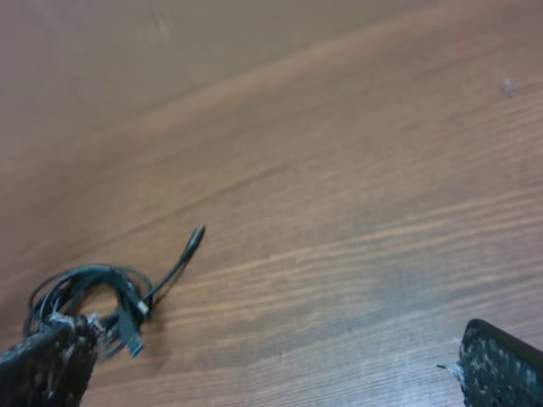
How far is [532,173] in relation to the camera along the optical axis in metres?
0.291

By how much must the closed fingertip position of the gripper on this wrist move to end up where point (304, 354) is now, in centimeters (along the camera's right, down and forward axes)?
(2.1, 7.5, 17.1)

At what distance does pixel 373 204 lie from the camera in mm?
330

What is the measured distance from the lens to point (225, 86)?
58.9 cm

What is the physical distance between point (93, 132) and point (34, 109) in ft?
0.321

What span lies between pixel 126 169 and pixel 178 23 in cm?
22.8

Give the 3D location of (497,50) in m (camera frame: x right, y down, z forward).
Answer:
(0.258, -0.175, 0.406)

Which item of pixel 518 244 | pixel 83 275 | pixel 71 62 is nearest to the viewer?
pixel 518 244

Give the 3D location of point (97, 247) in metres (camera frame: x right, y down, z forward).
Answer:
(-0.203, 0.051, 0.437)

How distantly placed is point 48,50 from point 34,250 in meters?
0.307

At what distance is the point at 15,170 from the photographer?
674mm

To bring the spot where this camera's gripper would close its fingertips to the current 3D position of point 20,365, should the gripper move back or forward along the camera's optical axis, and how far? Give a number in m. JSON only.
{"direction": "back", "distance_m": 0.026}

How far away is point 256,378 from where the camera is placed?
26.8 centimetres

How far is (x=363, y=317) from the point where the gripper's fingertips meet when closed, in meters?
0.190

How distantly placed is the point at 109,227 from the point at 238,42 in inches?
13.14

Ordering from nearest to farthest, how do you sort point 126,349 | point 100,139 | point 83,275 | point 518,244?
1. point 518,244
2. point 126,349
3. point 83,275
4. point 100,139

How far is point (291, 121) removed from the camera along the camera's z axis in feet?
1.514

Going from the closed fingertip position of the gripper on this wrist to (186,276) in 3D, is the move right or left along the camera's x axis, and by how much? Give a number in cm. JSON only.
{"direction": "left", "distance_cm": 8.5}

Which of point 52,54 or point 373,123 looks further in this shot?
point 52,54

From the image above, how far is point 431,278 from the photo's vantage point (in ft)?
0.876

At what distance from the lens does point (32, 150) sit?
0.692 m

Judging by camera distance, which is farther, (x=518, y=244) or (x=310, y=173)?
(x=310, y=173)

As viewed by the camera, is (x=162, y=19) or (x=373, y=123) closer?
(x=373, y=123)

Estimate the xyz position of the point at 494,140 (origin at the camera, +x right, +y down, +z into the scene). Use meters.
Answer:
(0.204, -0.057, 0.326)

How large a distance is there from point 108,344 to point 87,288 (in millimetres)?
75

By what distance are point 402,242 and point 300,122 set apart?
8.55 inches

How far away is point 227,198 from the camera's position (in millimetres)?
409
